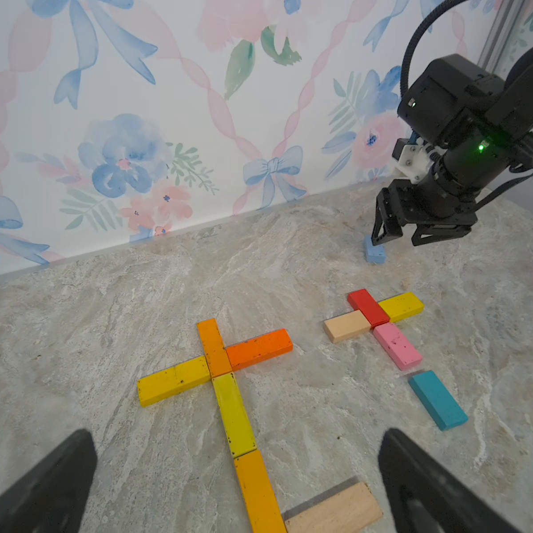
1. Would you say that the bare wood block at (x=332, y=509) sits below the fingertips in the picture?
Yes.
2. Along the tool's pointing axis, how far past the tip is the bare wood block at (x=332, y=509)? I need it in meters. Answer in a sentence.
Along the gripper's pointing direction, the bare wood block at (x=332, y=509) lies ahead of the fingertips by 0.092 meters.
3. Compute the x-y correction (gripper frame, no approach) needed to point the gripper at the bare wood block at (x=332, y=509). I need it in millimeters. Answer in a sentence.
To center the bare wood block at (x=332, y=509) on the tool axis, the gripper moves 88 millimeters right and 227 millimeters down.
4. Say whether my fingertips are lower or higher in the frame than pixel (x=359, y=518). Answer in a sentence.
The fingertips are higher in the frame.
